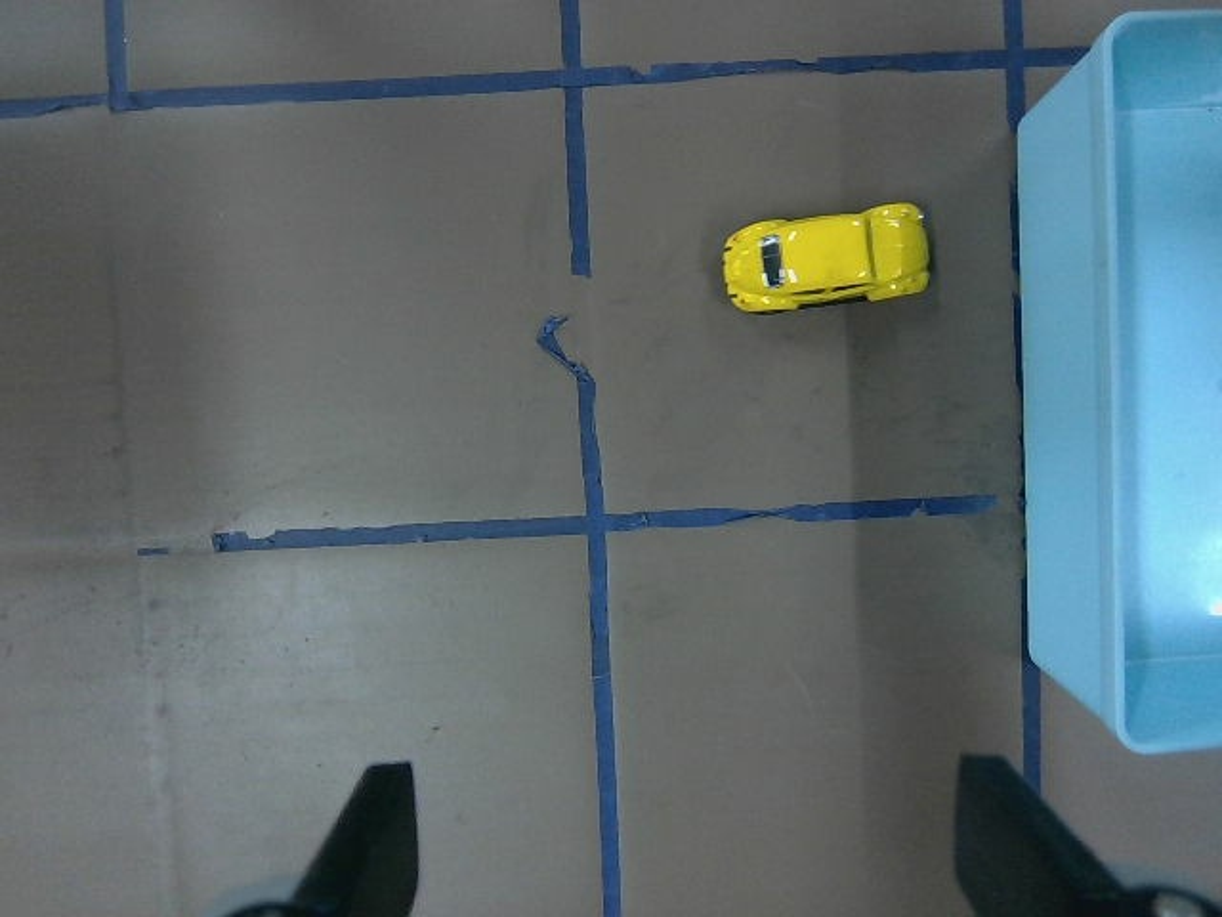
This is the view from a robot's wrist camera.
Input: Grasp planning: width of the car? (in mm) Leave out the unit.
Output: 44
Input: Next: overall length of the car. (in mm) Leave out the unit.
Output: 103
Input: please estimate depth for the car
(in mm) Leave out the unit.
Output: 457
